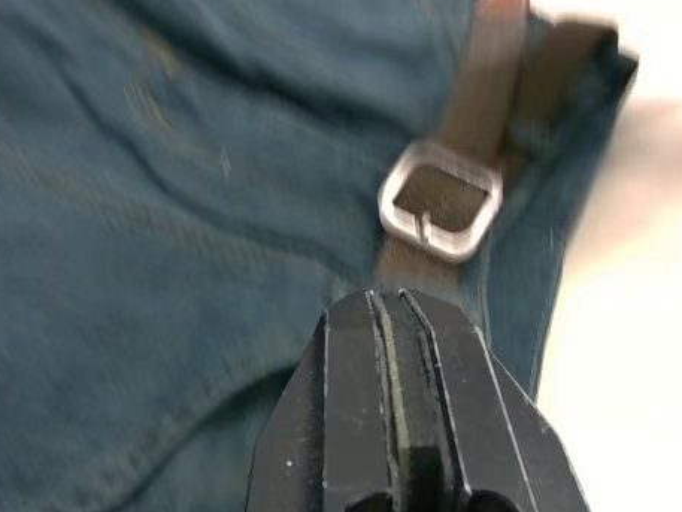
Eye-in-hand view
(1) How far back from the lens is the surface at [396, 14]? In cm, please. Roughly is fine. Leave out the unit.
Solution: 34
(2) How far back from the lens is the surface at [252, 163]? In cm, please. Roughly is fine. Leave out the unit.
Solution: 24
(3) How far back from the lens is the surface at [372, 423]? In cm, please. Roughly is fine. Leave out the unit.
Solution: 6
